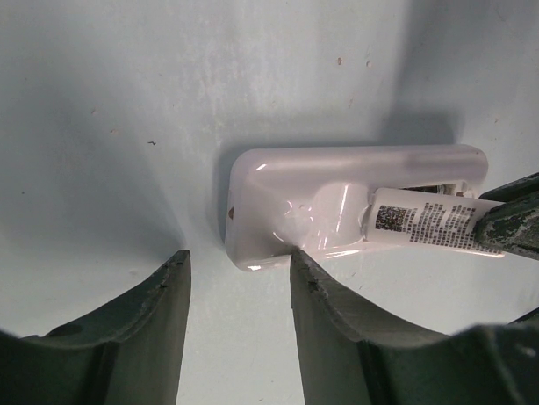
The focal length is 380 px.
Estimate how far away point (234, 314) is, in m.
0.18
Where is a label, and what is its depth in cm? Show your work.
Pixel: (416, 219)
Edge pixels: (433, 246), (439, 194)
Apparent size = sqrt((439 - 433)**2 + (246 - 194)**2) = 52 px
Real size ~ 2.2 cm
Depth = focal length * real size / apparent size = 380 * 2.2 / 52 = 16.1 cm
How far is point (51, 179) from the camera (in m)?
0.12
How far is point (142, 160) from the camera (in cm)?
12.9
